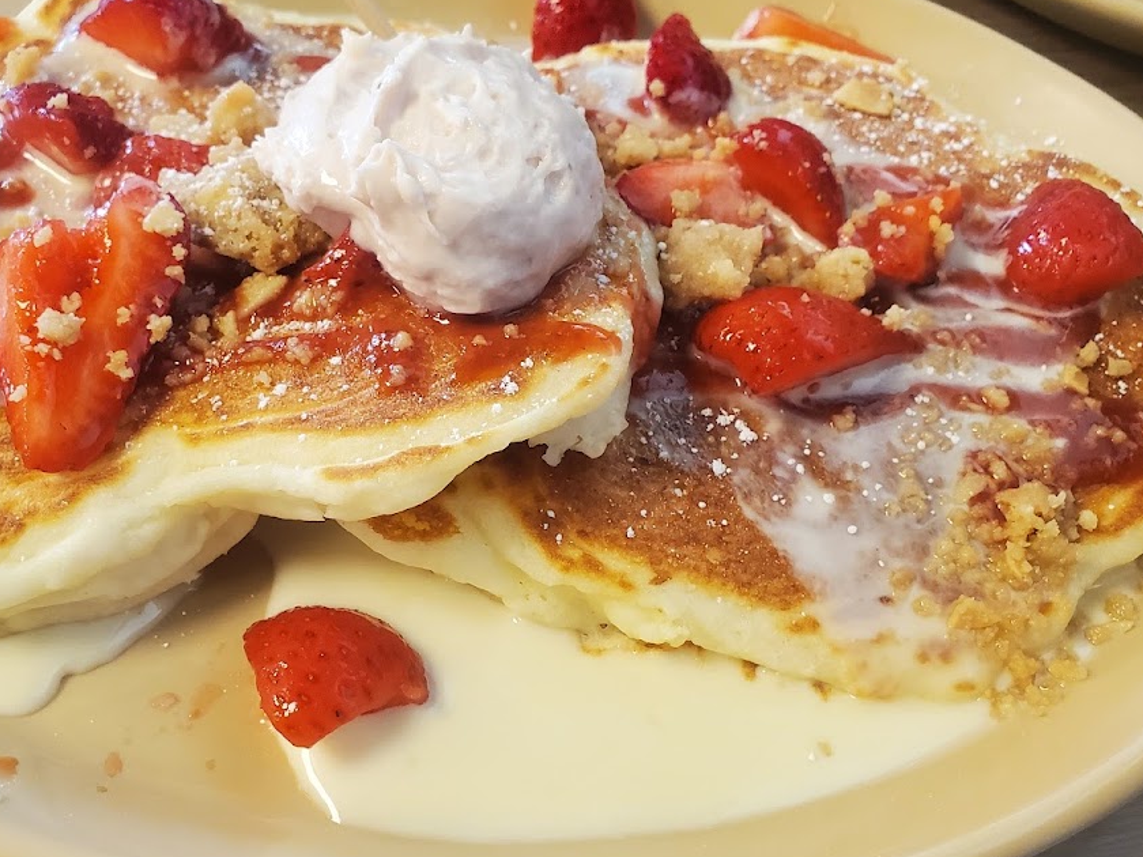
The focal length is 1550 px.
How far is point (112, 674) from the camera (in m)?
0.221
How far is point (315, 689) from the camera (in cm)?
20.9
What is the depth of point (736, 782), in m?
0.212
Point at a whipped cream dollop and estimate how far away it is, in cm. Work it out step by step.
Location: (441, 165)
Edge pixels: (285, 99), (592, 230)
Size in the image = √((592 - 285)² + (230 - 99)²) = 334 px
Actual size ≈ 4.7 cm
Distance = focal length · actual size / size in the image = 1550 · 4.7 / 334 = 21.8 cm
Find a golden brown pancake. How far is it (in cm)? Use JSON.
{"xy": [882, 448], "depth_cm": 23.0}
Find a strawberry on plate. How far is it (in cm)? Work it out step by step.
Location: (80, 320)
Edge pixels: (25, 464), (139, 177)
Size in the image = √((139 - 25)² + (464 - 177)²) = 309 px
Actual size ≈ 4.2 cm
Distance = focal length · actual size / size in the image = 1550 · 4.2 / 309 = 21.1 cm
